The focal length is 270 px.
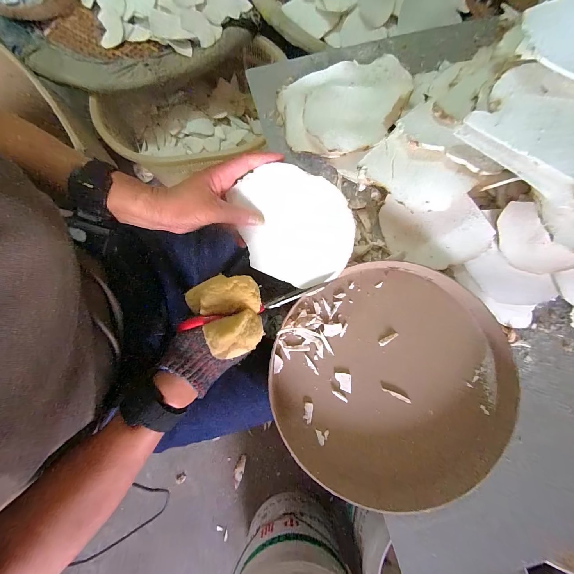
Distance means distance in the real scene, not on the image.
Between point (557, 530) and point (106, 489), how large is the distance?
20.95 inches

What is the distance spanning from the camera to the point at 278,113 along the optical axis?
0.457 m

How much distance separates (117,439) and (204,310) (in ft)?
0.449

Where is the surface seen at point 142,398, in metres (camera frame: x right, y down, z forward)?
(-0.141, 0.109, 0.267)

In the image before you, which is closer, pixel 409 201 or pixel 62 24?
pixel 409 201

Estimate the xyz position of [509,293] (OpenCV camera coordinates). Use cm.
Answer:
(30.3, 0.9, 37.3)

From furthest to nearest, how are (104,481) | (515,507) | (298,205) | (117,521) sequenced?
(117,521), (515,507), (298,205), (104,481)

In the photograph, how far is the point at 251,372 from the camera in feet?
1.359

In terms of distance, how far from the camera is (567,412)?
14.60 inches

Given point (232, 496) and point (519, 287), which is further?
point (232, 496)

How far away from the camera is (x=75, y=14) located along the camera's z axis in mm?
889

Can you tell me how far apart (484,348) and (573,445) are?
0.169 m

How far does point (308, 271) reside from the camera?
1.086 feet

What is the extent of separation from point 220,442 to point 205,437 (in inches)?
20.44

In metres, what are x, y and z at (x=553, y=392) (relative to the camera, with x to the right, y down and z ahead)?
(0.367, 0.145, 0.377)

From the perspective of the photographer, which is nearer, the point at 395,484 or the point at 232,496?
the point at 395,484

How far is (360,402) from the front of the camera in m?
0.378

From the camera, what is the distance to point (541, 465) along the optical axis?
36.4cm

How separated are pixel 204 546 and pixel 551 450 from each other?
885mm

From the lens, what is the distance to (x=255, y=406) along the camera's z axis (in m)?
0.402

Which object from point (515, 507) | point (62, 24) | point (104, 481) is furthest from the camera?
point (62, 24)

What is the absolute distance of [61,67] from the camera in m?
0.808

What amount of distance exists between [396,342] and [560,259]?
0.744ft
